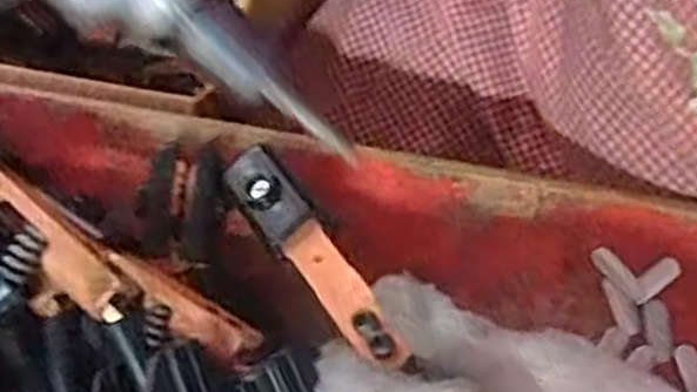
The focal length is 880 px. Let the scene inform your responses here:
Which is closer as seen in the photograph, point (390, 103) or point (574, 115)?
point (574, 115)

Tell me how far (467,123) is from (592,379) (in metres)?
0.220

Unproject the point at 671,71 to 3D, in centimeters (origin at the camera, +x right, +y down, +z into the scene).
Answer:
(11.2, -4.3, 30.0)

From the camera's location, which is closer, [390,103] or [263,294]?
[263,294]

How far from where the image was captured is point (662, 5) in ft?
0.935

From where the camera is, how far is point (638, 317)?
0.326m

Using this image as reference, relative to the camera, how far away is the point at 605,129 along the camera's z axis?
0.364m

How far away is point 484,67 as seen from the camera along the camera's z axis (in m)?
0.433

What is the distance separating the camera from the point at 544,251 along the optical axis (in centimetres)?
33.3

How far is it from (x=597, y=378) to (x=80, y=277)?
0.152 m

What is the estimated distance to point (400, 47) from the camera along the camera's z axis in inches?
17.70

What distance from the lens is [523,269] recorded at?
33.3 centimetres

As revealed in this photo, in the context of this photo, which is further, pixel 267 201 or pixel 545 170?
pixel 545 170

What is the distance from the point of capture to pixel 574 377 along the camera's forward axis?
0.778 feet

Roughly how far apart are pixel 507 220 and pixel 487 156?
104mm

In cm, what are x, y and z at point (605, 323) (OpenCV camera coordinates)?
(9.6, 4.8, 32.7)

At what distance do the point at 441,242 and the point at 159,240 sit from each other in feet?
0.343

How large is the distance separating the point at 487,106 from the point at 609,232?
0.404ft

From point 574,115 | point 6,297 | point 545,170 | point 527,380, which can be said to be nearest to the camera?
point 527,380

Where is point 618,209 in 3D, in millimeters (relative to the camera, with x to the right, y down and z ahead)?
(103, 5, 333)

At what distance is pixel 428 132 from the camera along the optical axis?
44.4 cm

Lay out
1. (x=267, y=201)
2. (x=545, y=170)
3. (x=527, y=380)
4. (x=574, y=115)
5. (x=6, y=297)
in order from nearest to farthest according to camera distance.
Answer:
1. (x=527, y=380)
2. (x=6, y=297)
3. (x=267, y=201)
4. (x=574, y=115)
5. (x=545, y=170)

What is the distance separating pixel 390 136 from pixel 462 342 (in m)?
0.209
